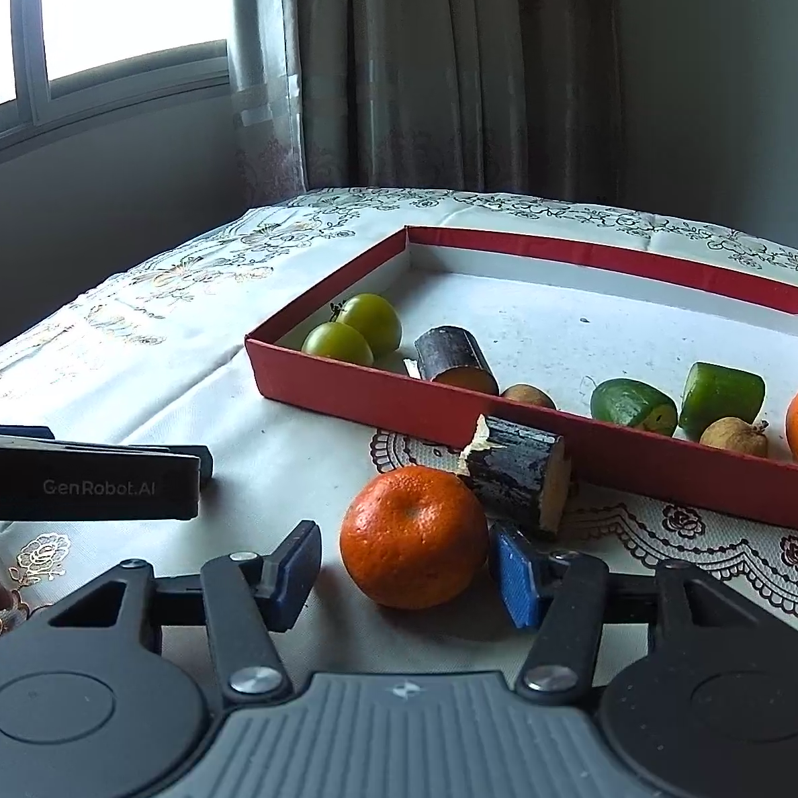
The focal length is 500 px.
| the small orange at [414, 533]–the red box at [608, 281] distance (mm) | 254 |
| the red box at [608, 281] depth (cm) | 31.4 |
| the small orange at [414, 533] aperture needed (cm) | 4.4 |
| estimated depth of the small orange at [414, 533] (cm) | 13.8 |
